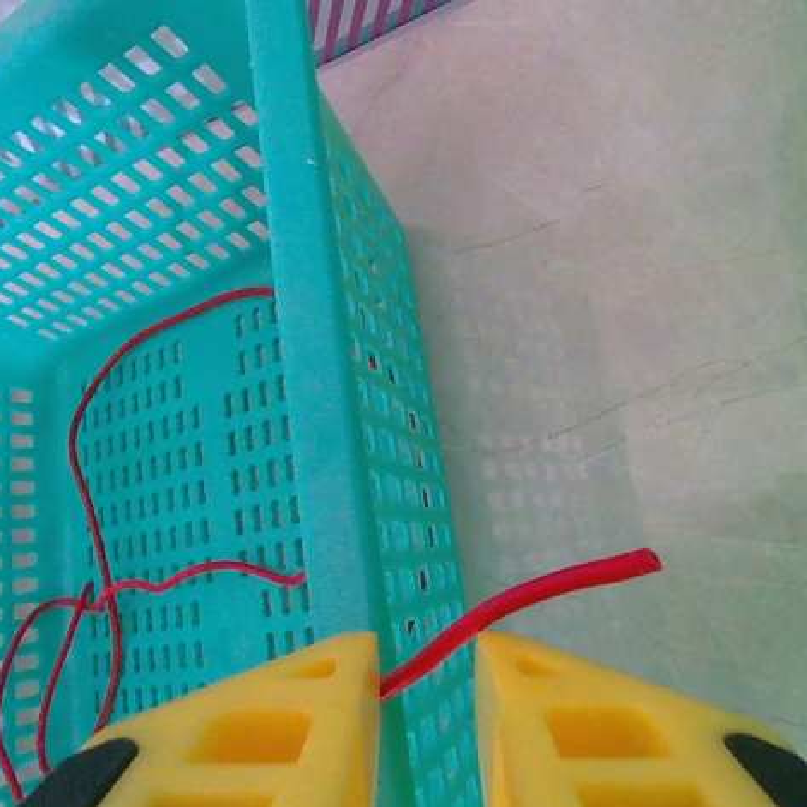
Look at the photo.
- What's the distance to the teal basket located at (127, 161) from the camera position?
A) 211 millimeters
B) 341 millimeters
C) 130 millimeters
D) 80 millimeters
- A)
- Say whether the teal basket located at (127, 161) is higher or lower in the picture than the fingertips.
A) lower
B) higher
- B)
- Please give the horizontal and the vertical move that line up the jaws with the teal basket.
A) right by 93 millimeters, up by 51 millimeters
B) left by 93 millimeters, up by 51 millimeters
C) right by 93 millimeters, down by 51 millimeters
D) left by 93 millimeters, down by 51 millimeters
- B)
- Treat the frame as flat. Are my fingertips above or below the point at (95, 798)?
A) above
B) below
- A)
